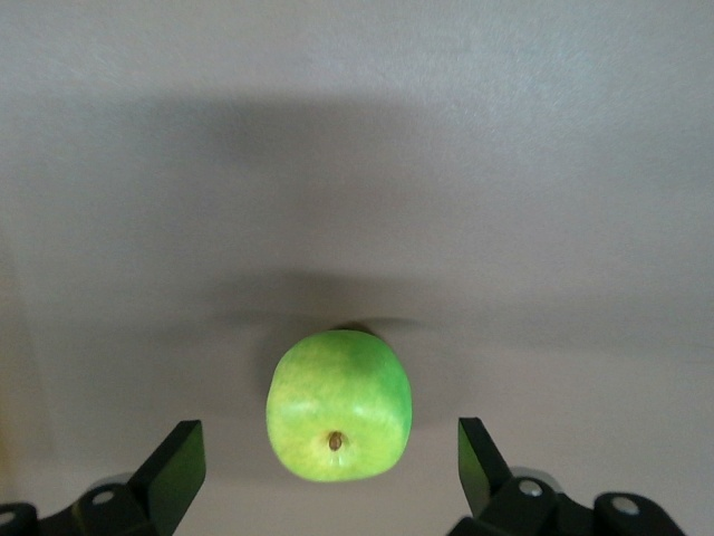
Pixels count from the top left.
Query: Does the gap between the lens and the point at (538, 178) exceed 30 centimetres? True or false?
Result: false
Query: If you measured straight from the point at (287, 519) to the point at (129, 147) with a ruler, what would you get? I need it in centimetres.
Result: About 28.1 centimetres apart.
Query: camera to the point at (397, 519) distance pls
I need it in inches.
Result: Close to 12.5 inches.
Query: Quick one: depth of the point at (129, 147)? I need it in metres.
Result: About 0.235 metres from the camera.
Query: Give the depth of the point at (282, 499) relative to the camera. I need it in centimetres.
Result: The point at (282, 499) sits about 31.8 centimetres away.
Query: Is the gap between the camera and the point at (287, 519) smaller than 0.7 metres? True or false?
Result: true
